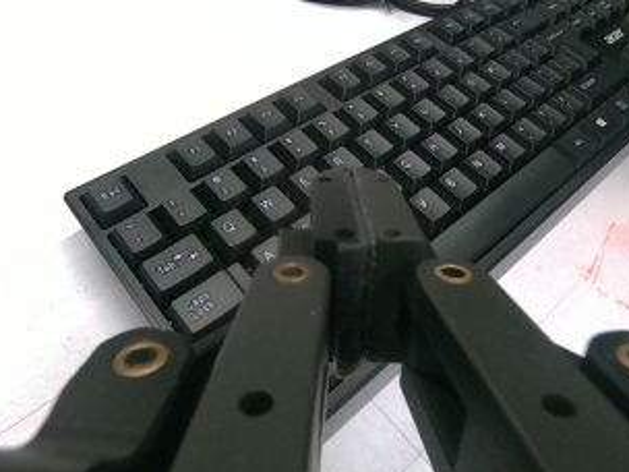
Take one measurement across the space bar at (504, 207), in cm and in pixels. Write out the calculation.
Physical span ≈ 1.7 cm
Endpoints: (493, 194), (518, 224)
Apparent span = √((518 - 493)² + (224 - 194)²) = 39 px
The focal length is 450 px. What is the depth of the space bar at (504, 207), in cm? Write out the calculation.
Distance from the camera = focal length · physical span / apparent span = 450 · 1.7 / 39 = 19.6 cm
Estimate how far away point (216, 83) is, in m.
0.243
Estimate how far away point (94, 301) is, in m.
0.167
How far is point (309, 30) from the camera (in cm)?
28.2
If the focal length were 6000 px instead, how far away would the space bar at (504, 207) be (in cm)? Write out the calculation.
Distance from the camera = focal length · physical span / apparent span = 6000 · 1.7 / 39 = 261.5 cm
